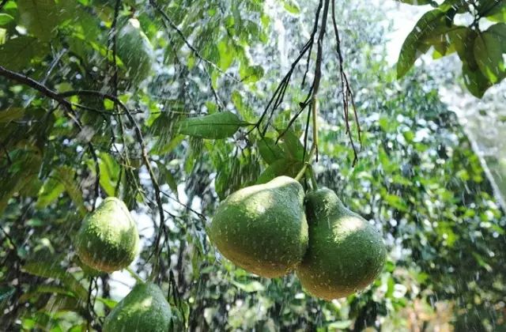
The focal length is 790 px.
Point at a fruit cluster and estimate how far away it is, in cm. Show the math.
Pixel: (299, 238)
Edge pixels: (217, 211), (383, 263)
Span in the image = √((383 − 217)² + (263 − 211)²) = 174 px
Physical span ≈ 25.7 cm
Depth = focal length × physical span ÷ span in the image = 790 × 25.7 ÷ 174 = 116.7 cm
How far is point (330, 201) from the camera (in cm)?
126.5
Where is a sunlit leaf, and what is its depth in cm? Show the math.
Pixel: (211, 126)
Edge pixels: (177, 129), (248, 123)
Span in the image = √((248 − 177)² + (129 − 123)²) = 71 px
Physical span ≈ 12.5 cm
Depth = focal length × physical span ÷ span in the image = 790 × 12.5 ÷ 71 = 139.1 cm
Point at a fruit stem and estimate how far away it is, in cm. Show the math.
Pixel: (306, 163)
Edge pixels: (297, 180), (315, 145)
Span in the image = √((315 − 297)² + (180 − 145)²) = 39 px
Physical span ≈ 6.3 cm
Depth = focal length × physical span ÷ span in the image = 790 × 6.3 ÷ 39 = 127.6 cm
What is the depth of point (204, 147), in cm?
209.4
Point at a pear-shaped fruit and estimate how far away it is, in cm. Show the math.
Pixel: (338, 248)
Edge pixels: (327, 189), (346, 296)
Span in the image = √((346 − 327)² + (296 − 189)²) = 109 px
Physical span ≈ 16.2 cm
Depth = focal length × physical span ÷ span in the image = 790 × 16.2 ÷ 109 = 117.4 cm
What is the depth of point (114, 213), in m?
1.648
